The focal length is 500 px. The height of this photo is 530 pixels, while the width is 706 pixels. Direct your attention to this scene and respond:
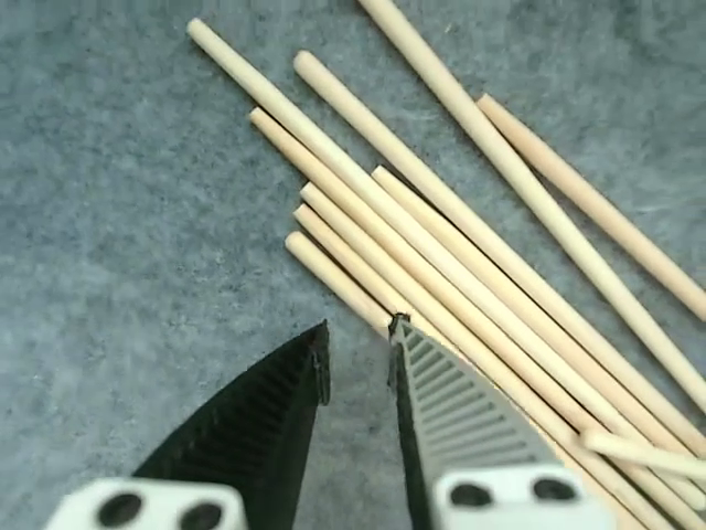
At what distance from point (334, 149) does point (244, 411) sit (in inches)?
2.61

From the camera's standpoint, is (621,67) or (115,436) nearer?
(621,67)

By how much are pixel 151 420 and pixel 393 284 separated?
8.0cm

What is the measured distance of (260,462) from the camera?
8.4 cm

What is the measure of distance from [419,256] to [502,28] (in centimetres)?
6.0

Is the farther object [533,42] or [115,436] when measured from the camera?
[115,436]

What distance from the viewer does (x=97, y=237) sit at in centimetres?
13.3

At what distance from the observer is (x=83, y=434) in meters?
0.145

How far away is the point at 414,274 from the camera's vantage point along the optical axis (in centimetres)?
13.1

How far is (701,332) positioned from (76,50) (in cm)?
18.1

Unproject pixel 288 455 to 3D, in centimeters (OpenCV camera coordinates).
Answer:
(-1.2, 3.4, 9.1)

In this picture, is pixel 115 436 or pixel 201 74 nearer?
pixel 201 74

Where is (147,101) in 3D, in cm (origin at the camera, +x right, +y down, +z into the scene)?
(-5.2, -4.2, 12.6)

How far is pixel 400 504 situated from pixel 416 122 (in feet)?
0.363

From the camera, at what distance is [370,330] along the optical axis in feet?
0.455

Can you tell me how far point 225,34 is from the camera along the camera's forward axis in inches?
4.84

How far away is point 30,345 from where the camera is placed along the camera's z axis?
0.139 meters

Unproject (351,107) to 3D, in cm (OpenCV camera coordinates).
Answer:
(0.0, -3.9, 12.4)

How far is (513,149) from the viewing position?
12.9cm

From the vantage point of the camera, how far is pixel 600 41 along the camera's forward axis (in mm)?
124

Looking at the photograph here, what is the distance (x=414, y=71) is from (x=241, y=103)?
44 millimetres
